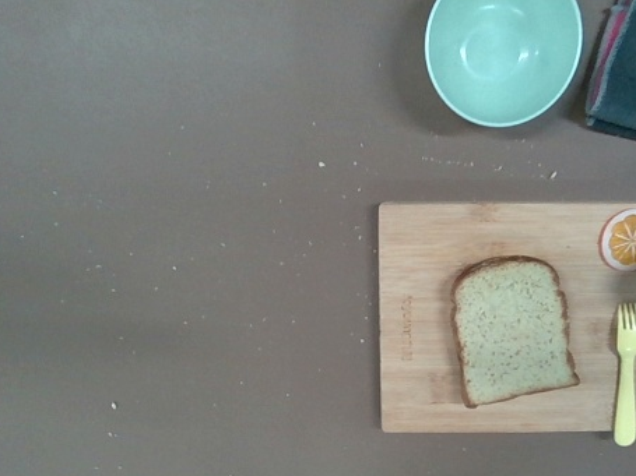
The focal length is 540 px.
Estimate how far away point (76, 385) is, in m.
0.573
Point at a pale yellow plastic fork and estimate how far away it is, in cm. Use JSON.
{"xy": [629, 325], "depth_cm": 51.8}
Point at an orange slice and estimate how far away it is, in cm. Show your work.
Location: (632, 233)
Opposite edges: (631, 208), (631, 270)
Size in pixels = 270 - 208 = 62 px
Actual size ≈ 5.7 cm
Distance = focal length * actual size / size in pixels = 540 * 5.7 / 62 = 49.6 cm
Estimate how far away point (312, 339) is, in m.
0.551
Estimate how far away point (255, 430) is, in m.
0.588
